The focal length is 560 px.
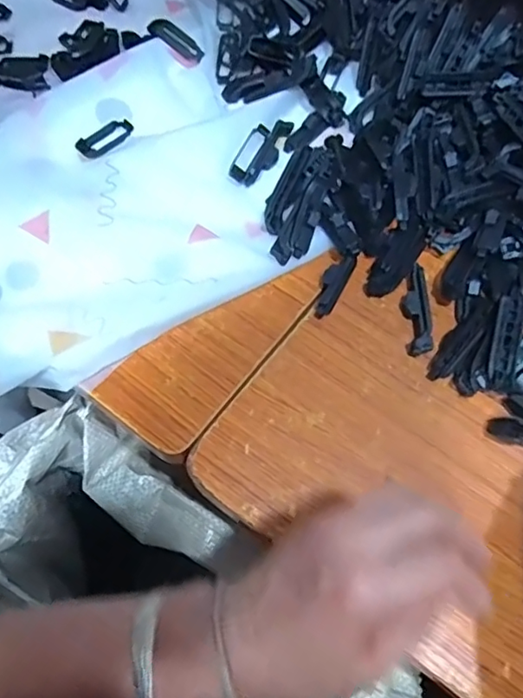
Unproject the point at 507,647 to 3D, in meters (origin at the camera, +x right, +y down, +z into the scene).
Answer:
(0.151, 0.183, 0.343)

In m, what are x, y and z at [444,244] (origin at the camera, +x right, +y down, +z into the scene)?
(0.146, -0.083, 0.454)

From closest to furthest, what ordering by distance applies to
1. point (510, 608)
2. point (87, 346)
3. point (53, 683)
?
point (53, 683) < point (510, 608) < point (87, 346)

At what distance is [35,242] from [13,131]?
10.5cm

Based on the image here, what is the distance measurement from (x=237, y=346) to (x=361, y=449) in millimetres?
120

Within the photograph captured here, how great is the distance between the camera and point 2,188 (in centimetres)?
45.7

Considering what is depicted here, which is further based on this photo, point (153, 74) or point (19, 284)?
point (153, 74)

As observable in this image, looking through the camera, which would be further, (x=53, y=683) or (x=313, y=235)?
(x=313, y=235)

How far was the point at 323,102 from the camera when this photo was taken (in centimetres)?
51.7

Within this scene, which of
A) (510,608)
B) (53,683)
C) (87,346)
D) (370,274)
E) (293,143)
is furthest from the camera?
(293,143)

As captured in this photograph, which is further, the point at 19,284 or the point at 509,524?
the point at 19,284

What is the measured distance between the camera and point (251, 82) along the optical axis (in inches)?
21.30

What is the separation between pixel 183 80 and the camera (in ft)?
1.736

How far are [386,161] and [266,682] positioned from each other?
0.376 metres

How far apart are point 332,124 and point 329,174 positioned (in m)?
0.077

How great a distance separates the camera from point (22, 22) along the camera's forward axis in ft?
1.936

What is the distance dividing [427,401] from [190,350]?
0.181m

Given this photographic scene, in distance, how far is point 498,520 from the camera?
0.377 metres

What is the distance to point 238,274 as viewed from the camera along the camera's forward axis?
448 mm

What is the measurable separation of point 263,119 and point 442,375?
0.886ft

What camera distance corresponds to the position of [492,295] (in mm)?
431

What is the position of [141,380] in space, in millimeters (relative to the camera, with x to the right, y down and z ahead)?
(-90, 24, 419)

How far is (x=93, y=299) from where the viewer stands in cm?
43.1
